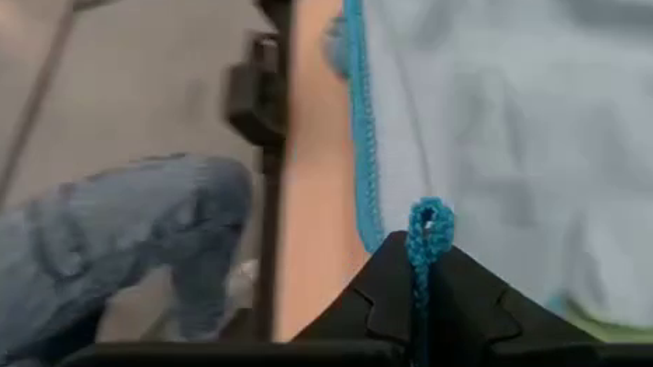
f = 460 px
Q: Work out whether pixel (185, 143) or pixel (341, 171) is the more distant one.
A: pixel (185, 143)
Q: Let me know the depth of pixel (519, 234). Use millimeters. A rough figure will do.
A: 253 mm
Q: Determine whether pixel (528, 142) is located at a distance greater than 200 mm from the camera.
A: yes
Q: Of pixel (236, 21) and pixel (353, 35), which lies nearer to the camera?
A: pixel (353, 35)
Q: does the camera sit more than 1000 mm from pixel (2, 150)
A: yes
